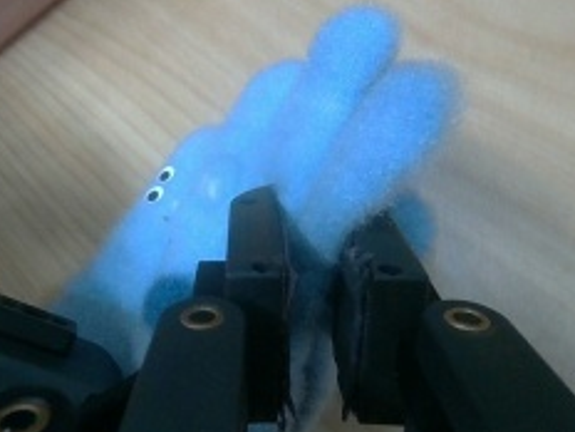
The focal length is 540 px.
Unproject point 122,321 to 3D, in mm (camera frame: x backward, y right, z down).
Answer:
(-100, -31, 20)

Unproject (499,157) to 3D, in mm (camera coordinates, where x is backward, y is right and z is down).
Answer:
(-168, 64, -18)

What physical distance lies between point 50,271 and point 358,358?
0.444ft

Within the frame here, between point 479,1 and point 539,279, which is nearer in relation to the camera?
point 539,279

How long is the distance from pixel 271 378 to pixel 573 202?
0.391 ft

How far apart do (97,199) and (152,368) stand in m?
0.141

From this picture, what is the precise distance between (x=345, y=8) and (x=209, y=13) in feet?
0.187

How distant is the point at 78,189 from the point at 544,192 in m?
0.154

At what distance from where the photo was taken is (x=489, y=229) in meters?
0.158

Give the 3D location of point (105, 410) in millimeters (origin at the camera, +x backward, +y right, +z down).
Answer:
(-62, -21, 23)

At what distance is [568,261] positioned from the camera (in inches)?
5.90

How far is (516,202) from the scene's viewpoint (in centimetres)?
16.0

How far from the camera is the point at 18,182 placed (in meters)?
0.200

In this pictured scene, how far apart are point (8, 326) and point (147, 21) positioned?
0.581 ft

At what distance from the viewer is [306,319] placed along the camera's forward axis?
0.093 m

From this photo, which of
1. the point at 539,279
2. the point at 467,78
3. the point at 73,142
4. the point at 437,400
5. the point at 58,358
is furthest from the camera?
the point at 73,142

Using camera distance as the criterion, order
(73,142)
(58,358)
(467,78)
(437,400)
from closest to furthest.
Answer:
(437,400) → (58,358) → (467,78) → (73,142)

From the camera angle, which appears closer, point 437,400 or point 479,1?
point 437,400

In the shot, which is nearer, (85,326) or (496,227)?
(85,326)

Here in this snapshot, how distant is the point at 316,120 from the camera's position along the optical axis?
86 millimetres

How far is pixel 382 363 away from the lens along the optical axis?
0.078 metres

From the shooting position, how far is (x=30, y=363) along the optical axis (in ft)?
0.270

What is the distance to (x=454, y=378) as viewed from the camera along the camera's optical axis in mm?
62
